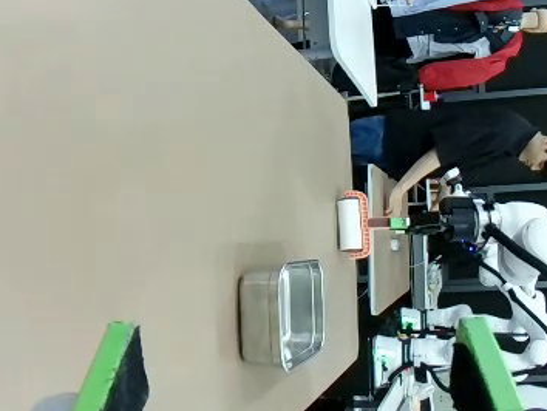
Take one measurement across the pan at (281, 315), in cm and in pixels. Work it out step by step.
Real size ≈ 11.4 cm
Edges: (280, 266), (280, 368)
Size in the image = 368 − 266 = 102 px
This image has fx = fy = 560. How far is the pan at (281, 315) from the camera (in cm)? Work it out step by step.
Depth = focal length × real size / size in the image = 560 × 11.4 / 102 = 62.6 cm
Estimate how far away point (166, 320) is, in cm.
48.5
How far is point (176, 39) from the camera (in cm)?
53.9
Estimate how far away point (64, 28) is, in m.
0.376
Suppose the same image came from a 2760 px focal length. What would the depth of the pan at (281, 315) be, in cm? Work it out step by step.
Depth = focal length × real size / size in the image = 2760 × 11.4 / 102 = 308.5 cm
